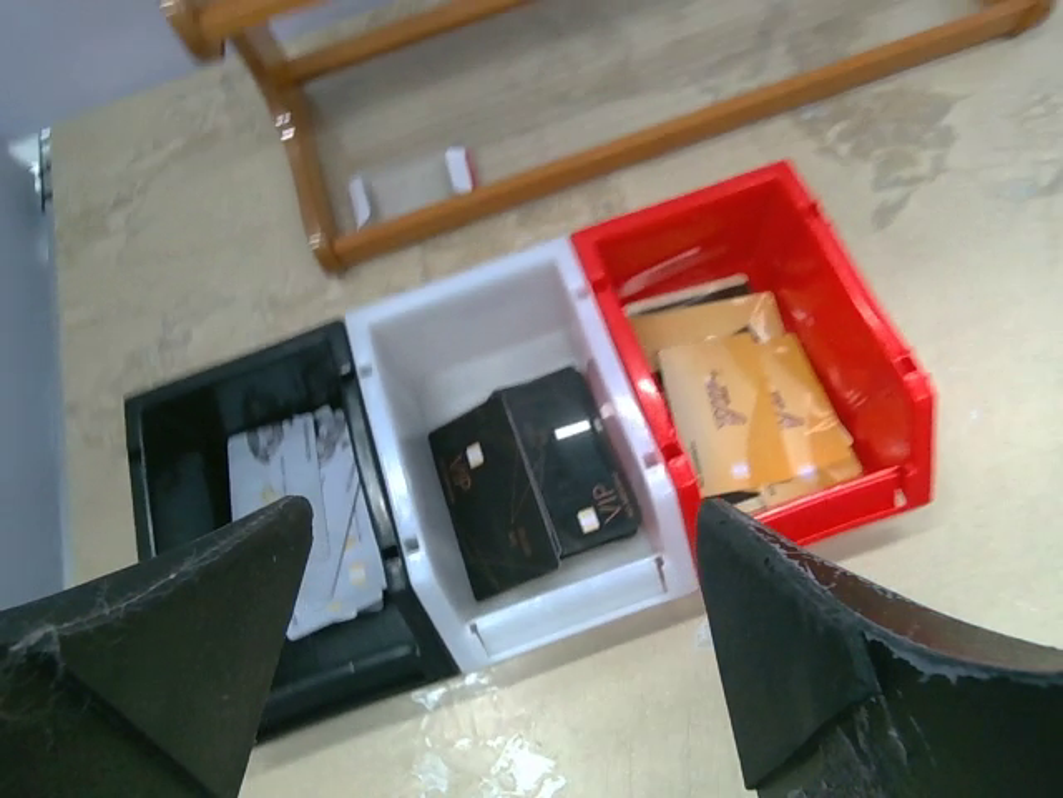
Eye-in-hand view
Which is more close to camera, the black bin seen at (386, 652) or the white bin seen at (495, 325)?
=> The black bin is nearer the lens.
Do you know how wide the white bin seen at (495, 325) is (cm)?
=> About 12 centimeters across.
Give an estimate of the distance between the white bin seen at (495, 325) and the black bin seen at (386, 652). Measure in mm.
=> 180 millimeters or so.
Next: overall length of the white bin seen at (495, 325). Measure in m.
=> 0.18 meters or so.
